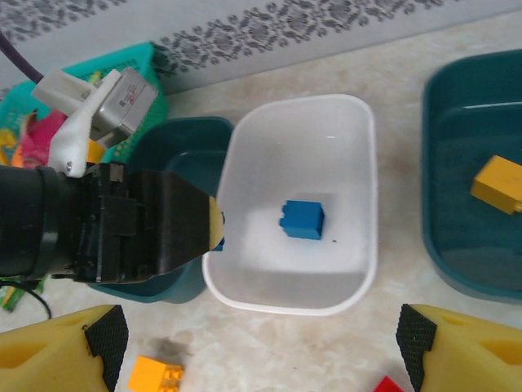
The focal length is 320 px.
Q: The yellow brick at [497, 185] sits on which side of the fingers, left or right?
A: right
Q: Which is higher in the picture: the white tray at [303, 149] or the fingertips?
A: the white tray at [303, 149]
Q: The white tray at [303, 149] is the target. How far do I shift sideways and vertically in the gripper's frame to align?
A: 5.7 cm to the right, 5.1 cm down
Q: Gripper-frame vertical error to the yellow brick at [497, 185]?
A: 4.1 cm down
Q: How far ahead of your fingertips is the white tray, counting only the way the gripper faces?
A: about 33.8 cm
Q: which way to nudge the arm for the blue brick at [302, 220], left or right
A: right
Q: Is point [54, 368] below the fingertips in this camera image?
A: yes
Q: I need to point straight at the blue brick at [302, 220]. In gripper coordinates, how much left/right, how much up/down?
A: 4.4 cm to the right, 9.6 cm down
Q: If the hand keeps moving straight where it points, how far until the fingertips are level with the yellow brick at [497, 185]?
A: about 19.4 cm
